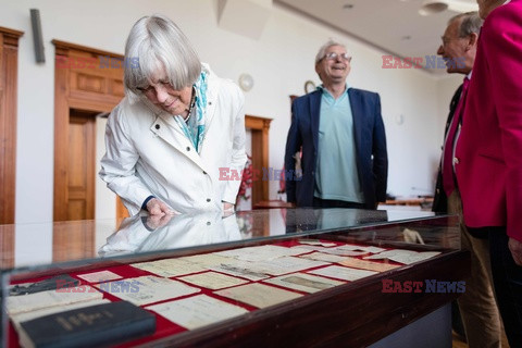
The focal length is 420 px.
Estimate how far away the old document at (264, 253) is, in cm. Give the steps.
Edges: (216, 253), (311, 250)
Actual span ~ 29.6 cm
Span in the image = sqrt((311 - 216)**2 + (253 - 250)**2) = 95 px
Distance = focal length * actual span / span in the image = 420 * 29.6 / 95 = 130.9 cm
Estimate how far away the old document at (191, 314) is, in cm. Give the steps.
Edges: (147, 307), (247, 312)
Actual span ~ 19.5 cm
Span in the image = sqrt((247 - 147)**2 + (312 - 307)**2) = 100 px
Distance = focal length * actual span / span in the image = 420 * 19.5 / 100 = 81.9 cm
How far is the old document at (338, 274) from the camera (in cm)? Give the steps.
Edges: (308, 271), (375, 273)
Actual span ~ 18.0 cm
Span in the image = sqrt((375 - 308)**2 + (273 - 271)**2) = 67 px
Distance = focal length * actual span / span in the image = 420 * 18.0 / 67 = 112.8 cm
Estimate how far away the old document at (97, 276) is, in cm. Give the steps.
Edges: (77, 275), (122, 278)
Actual span ~ 11.5 cm
Span in the image = sqrt((122 - 77)**2 + (278 - 275)**2) = 45 px
Distance = focal length * actual span / span in the image = 420 * 11.5 / 45 = 107.3 cm
